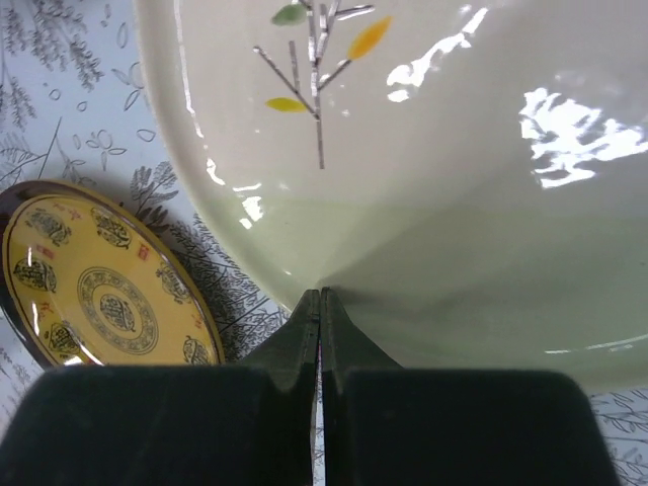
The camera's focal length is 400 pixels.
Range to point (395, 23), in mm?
approximately 106 mm
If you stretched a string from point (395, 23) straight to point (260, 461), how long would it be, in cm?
approximately 10.9 cm
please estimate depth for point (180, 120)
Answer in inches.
approximately 5.4 in
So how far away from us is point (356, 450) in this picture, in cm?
approximately 3.1 cm
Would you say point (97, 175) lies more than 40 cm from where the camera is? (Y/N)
N
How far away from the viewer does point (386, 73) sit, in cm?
approximately 11.2 cm
